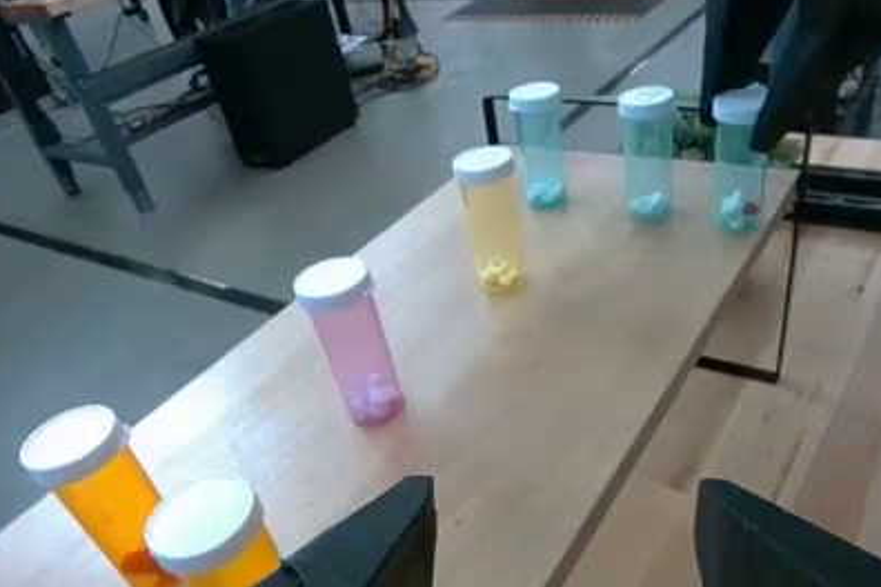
### Would you say the white cap located at (76, 441) is less than 30 centimetres from the gripper's fingertips?
Yes

